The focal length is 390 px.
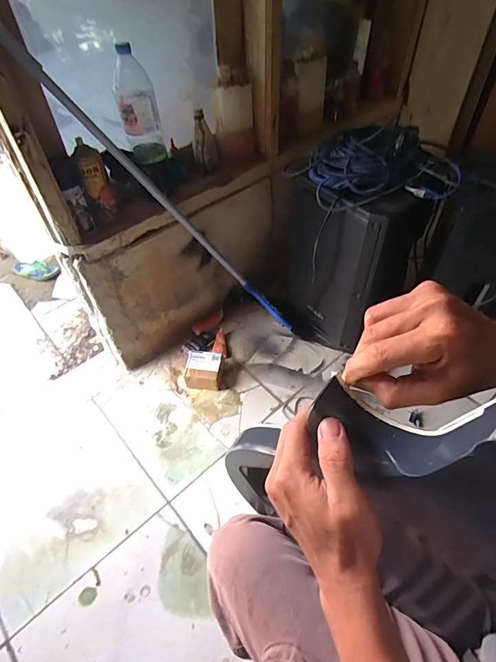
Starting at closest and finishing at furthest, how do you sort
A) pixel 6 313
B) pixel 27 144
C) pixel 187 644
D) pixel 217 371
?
pixel 27 144
pixel 187 644
pixel 217 371
pixel 6 313

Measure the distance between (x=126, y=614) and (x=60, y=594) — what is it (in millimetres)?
154

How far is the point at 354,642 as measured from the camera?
0.863ft

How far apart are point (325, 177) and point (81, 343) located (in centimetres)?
95.5

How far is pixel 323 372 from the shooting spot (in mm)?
1166

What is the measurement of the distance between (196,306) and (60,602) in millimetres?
817

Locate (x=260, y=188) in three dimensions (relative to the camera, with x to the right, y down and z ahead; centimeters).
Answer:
(3.7, -42.9, 117.4)

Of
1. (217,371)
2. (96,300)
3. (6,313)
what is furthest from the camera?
(6,313)

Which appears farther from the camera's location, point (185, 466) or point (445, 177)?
point (185, 466)

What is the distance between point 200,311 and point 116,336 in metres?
0.284

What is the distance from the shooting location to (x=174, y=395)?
3.724ft

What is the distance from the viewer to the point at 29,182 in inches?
30.29

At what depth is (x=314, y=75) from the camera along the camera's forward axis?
1093mm

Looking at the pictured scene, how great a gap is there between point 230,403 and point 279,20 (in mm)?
992

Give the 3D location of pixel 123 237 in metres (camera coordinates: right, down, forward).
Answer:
(-0.302, -0.228, 0.946)

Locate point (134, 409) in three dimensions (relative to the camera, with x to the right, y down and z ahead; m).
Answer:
(-0.329, 0.225, 1.122)

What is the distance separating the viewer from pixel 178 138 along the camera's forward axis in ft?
4.798

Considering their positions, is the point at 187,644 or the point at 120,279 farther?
the point at 120,279

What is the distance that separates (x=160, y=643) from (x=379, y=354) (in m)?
0.839

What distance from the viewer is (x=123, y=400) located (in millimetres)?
1145

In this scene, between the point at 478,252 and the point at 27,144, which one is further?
the point at 478,252

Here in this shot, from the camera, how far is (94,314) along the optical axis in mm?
1075

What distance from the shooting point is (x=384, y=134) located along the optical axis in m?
0.867
